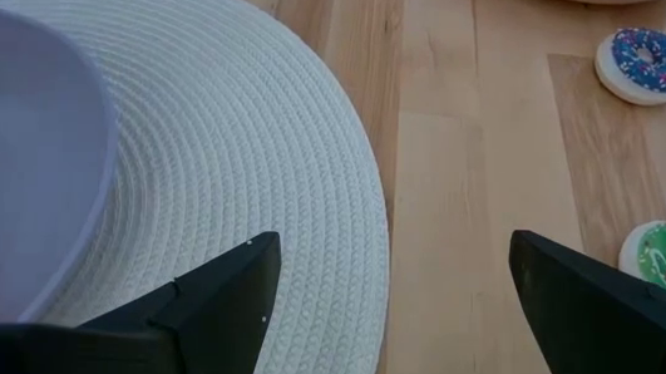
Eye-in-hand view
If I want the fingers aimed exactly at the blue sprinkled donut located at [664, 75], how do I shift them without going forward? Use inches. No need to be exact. Translate 6 inches right and 1 inch up.
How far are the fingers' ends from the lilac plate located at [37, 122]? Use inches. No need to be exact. Something like 7 inches.
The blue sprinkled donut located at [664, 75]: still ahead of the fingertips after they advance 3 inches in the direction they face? yes
